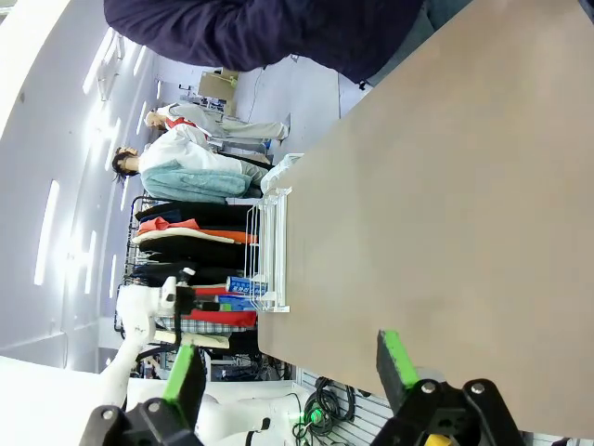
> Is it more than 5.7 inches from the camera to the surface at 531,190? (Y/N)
Y
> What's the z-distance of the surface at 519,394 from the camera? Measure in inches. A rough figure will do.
13 inches
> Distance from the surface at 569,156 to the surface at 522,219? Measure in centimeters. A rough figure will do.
11 centimeters
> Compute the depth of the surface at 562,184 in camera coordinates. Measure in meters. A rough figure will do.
0.31 meters
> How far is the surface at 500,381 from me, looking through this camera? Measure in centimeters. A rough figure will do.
37 centimeters
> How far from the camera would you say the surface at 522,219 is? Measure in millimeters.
374 millimeters
